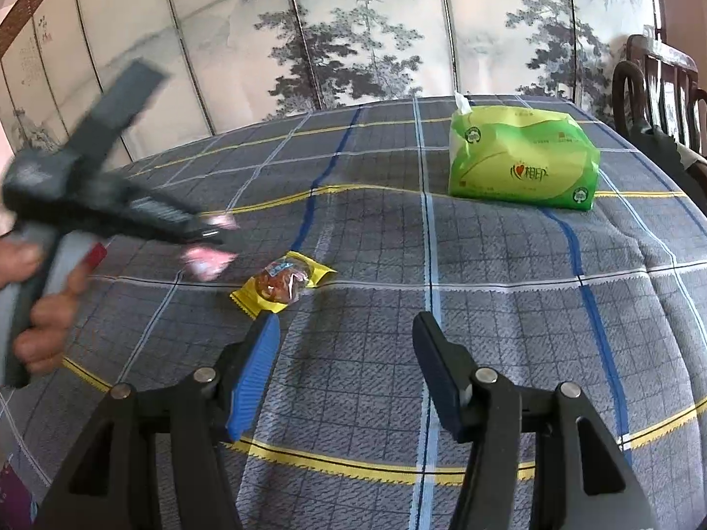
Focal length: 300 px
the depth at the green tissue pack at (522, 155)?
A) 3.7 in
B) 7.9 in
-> B) 7.9 in
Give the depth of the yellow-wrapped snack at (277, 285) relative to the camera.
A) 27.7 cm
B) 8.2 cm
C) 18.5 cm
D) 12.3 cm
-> C) 18.5 cm
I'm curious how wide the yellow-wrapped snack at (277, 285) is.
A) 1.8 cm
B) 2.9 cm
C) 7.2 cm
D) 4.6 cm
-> B) 2.9 cm
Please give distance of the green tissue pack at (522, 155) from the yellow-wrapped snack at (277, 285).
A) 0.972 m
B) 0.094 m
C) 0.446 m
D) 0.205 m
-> D) 0.205 m
